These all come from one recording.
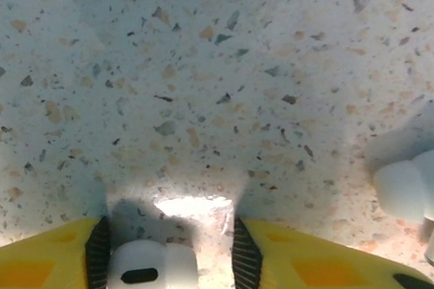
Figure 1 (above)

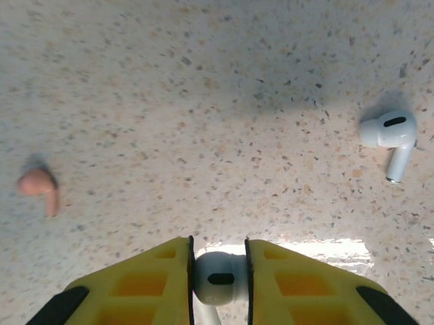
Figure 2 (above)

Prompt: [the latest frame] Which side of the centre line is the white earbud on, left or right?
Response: Right

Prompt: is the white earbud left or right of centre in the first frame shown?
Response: Left

